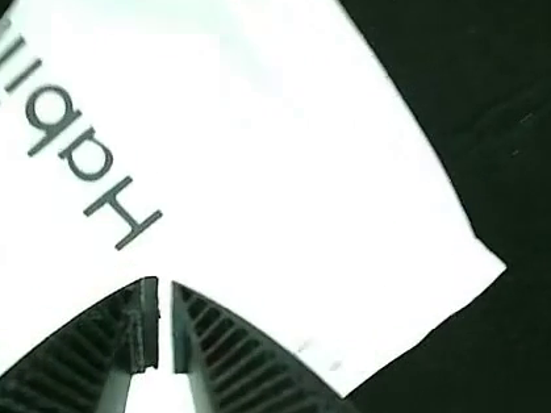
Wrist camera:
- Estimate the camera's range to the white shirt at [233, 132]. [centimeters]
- 18.6 centimeters from the camera.
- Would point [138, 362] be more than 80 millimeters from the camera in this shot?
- yes
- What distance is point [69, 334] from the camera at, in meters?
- Depth: 0.109 meters.
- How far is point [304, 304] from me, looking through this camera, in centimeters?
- About 20.0 centimeters from the camera.
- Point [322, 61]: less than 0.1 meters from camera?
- no
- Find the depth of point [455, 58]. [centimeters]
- 18.9 centimeters, roughly.
